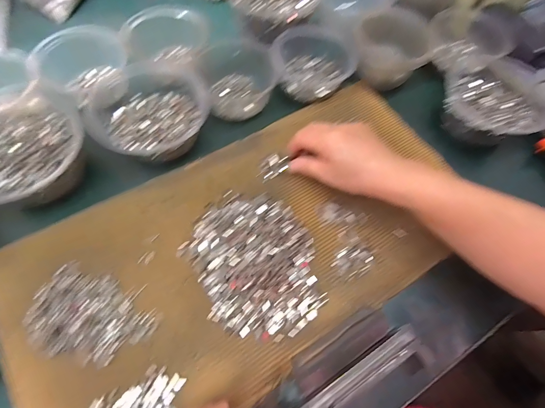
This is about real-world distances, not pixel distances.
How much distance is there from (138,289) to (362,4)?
22.32 inches

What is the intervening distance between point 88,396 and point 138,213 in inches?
7.10

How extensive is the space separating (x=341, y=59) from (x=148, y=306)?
416mm

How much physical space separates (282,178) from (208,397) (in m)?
0.25

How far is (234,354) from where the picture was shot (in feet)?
0.94

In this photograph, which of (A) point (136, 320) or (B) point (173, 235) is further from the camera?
(B) point (173, 235)

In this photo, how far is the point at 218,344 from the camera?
11.49 inches

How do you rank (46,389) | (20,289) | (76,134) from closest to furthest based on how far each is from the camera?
(46,389)
(20,289)
(76,134)

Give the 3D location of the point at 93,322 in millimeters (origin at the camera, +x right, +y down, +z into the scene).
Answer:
(-173, 115, 291)

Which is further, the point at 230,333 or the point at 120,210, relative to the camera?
the point at 120,210

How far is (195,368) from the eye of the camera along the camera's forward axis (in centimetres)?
28.1

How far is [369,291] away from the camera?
1.054ft

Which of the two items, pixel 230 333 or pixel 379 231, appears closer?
pixel 230 333

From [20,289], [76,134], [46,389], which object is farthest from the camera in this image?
[76,134]

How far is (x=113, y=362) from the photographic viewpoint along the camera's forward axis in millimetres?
280

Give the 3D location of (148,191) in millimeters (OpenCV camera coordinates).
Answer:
(-149, -16, 362)

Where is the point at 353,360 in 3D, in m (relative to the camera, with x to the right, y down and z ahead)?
(0.079, 0.152, 0.292)

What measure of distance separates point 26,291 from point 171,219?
155 millimetres

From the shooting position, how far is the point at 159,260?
0.33 m

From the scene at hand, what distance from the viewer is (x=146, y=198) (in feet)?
1.17

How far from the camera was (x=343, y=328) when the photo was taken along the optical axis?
0.993ft

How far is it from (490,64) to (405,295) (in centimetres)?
39.1

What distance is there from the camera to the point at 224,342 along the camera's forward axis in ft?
0.96
